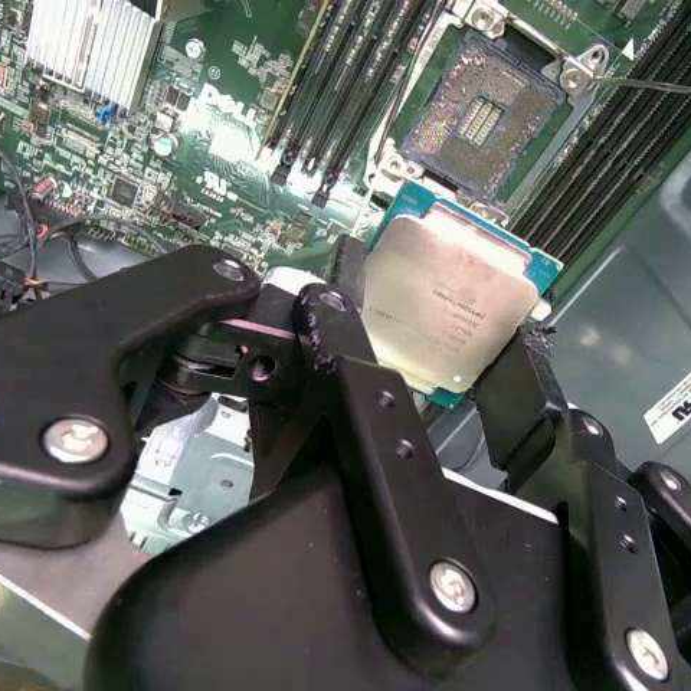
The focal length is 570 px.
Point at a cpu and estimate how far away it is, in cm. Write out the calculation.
Position in the image: (454, 308)
Endpoints: (367, 255), (510, 339)
Apparent span = √((510 − 367)² + (339 − 255)²) = 166 px
Physical span ≈ 4.2 cm
Distance from the camera = focal length × physical span ÷ apparent span = 570 × 4.2 ÷ 166 = 14.4 cm
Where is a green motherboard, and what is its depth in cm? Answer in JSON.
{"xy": [210, 144], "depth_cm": 26.2}
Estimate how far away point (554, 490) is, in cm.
10.5
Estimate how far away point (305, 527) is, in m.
0.068
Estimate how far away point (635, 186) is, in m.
0.267
